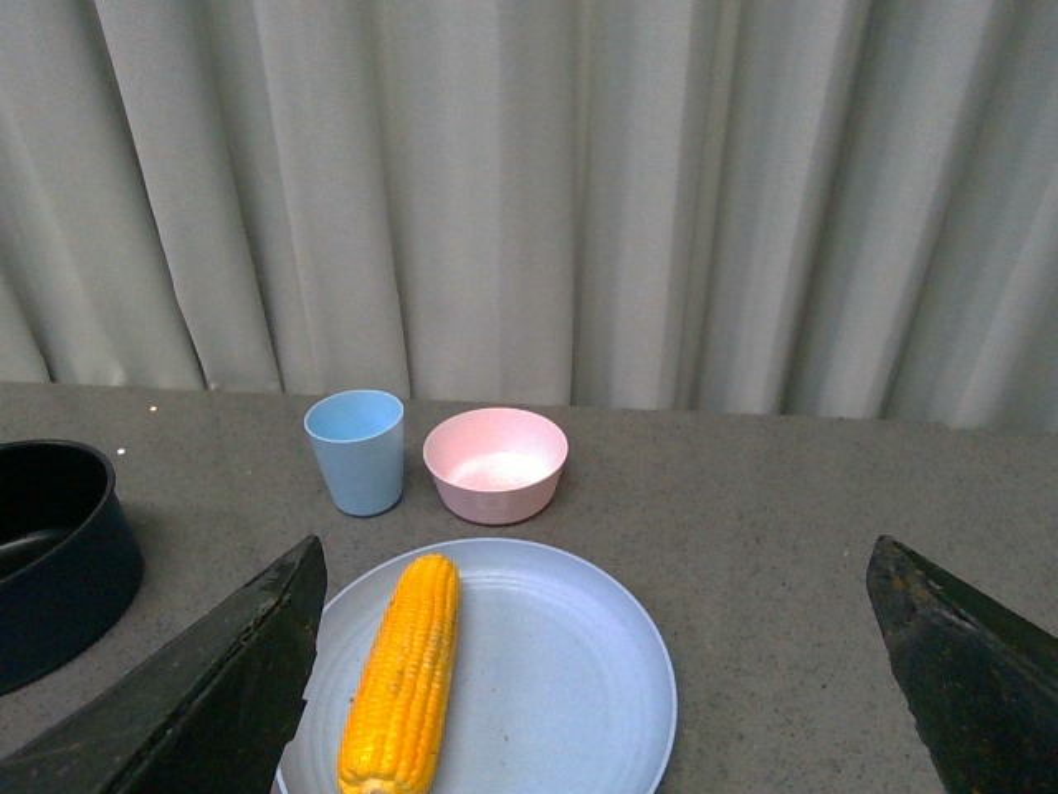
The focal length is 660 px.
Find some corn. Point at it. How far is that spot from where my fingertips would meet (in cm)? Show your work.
Where the fingertips would meet: at (581, 552), depth ≈ 10.0 cm
Corn: at (390, 743), depth ≈ 31.7 cm
Ahead = object depth - fingertip depth = 31.7 - 10.0 = 21.7 cm
Right of the fingertips ≈ -7.5 cm
Down from the fingertips ≈ 14.2 cm
Straight-line distance = √(ahead² + right² + down²) = √(21.7² + (-7.5)² + 14.2²) = 27.0 cm
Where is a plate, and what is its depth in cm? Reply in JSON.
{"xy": [564, 682], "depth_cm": 39.9}
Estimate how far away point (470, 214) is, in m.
0.600
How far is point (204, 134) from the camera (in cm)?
57.6
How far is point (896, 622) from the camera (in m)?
0.092
